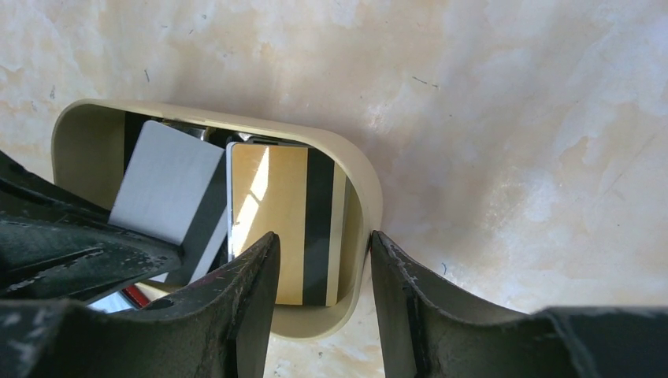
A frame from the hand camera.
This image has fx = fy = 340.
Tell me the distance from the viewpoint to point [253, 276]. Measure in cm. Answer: 9.8 cm
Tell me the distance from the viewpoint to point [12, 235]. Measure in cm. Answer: 13.9 cm
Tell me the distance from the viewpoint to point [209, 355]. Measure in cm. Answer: 6.3 cm
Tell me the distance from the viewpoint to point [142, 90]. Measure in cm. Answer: 21.6 cm
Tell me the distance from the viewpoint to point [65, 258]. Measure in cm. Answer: 15.4 cm
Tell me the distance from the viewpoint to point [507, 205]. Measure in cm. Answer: 16.1 cm
